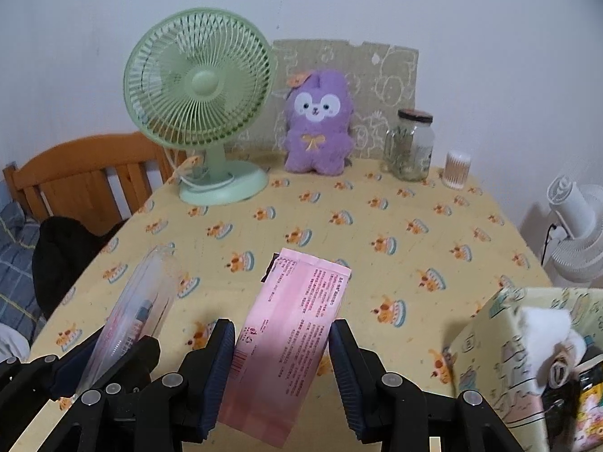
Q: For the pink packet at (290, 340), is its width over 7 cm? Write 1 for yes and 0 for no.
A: 0
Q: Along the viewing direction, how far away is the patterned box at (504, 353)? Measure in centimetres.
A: 12.7 cm
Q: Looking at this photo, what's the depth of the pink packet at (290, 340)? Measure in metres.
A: 0.116 m
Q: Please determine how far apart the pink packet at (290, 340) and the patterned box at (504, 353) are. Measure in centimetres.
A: 14.1 cm
